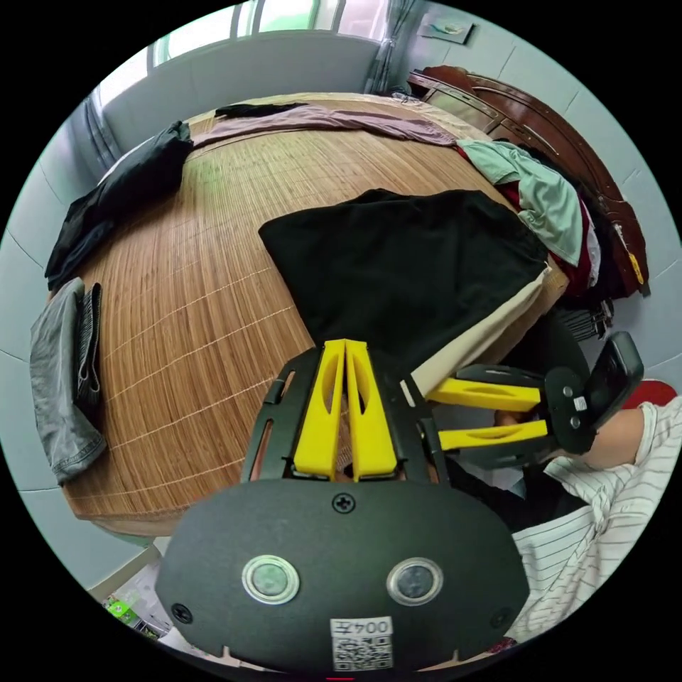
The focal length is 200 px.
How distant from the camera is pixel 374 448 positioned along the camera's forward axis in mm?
67

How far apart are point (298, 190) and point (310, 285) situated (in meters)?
0.212

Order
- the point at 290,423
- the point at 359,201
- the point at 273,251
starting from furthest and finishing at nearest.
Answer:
the point at 359,201 → the point at 273,251 → the point at 290,423

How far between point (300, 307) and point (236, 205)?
233 millimetres

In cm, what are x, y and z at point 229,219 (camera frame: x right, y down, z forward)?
(-17.7, -20.0, 24.6)

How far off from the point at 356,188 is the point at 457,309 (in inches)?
10.75

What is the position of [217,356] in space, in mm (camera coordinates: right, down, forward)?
(-138, 10, 197)

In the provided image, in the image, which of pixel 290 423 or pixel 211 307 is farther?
pixel 211 307

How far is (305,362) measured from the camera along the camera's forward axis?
0.101m

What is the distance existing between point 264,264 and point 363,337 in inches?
6.09

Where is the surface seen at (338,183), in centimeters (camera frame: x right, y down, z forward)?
(-0.7, -29.6, 29.2)

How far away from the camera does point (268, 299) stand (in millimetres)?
220

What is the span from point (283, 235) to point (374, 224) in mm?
125

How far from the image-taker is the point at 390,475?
6.0 cm

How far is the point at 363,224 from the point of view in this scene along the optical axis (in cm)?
24.4

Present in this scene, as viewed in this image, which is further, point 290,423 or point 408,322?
point 408,322

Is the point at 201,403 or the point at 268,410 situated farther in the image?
the point at 201,403

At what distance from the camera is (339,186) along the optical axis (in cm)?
29.0

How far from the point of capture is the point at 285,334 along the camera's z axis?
0.695ft

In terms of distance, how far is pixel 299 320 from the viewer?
0.218 m

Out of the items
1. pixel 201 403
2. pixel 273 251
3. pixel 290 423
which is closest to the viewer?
pixel 290 423

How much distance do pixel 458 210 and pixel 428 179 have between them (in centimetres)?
16.1

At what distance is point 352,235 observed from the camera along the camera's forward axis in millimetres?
238
